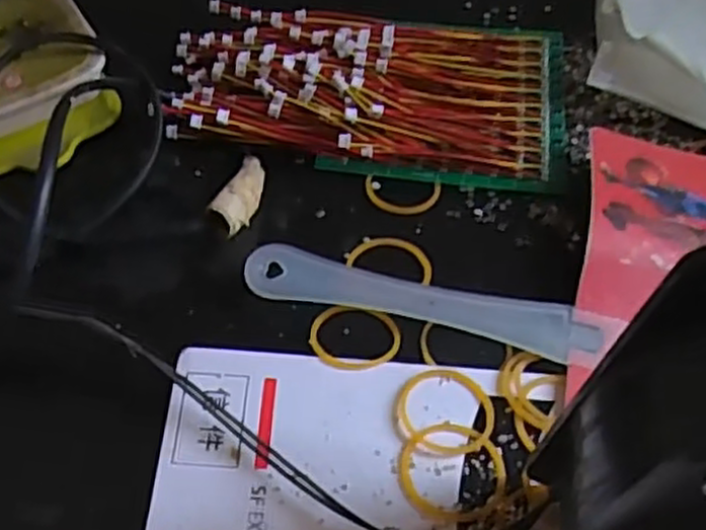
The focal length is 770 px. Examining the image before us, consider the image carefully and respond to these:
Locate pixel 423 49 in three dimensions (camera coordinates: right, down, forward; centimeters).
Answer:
(3.1, -9.4, 33.6)

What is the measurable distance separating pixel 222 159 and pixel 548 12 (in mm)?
181

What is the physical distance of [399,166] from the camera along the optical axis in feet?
1.015

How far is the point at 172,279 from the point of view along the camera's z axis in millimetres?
274

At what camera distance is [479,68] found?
1.109 feet

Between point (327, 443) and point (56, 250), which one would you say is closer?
point (327, 443)

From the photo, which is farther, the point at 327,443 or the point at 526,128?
the point at 526,128

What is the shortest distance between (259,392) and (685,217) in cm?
16.7

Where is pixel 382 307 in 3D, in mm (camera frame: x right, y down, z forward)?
(10, 15, 266)

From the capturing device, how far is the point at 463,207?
0.304 meters

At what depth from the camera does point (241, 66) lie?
0.331 meters

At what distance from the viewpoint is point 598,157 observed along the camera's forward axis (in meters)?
0.297

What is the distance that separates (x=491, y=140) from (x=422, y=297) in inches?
3.43

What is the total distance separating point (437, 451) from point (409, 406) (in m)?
0.016

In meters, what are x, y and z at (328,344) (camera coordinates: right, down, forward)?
(-0.008, 0.027, 0.261)

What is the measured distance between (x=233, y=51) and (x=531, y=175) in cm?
13.8

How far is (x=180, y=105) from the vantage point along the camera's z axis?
1.015 ft

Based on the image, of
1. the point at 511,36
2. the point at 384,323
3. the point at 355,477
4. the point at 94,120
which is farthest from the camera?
the point at 511,36

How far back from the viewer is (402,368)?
0.252 m

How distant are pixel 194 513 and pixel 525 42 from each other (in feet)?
0.816

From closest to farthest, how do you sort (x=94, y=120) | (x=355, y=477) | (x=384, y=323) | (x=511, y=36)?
(x=355, y=477), (x=384, y=323), (x=94, y=120), (x=511, y=36)

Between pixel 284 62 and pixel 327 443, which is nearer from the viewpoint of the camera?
pixel 327 443

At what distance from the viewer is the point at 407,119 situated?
31.5 centimetres
